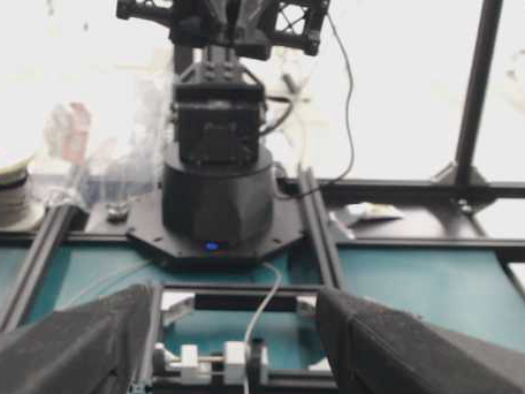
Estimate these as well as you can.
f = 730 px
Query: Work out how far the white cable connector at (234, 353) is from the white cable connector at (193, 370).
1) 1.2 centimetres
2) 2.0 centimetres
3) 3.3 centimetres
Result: 3)
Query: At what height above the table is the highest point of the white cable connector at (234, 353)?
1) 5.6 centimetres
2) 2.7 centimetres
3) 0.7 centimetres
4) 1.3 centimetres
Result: 1)
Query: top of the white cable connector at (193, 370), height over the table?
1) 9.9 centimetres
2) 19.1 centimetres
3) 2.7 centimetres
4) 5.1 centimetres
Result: 4)
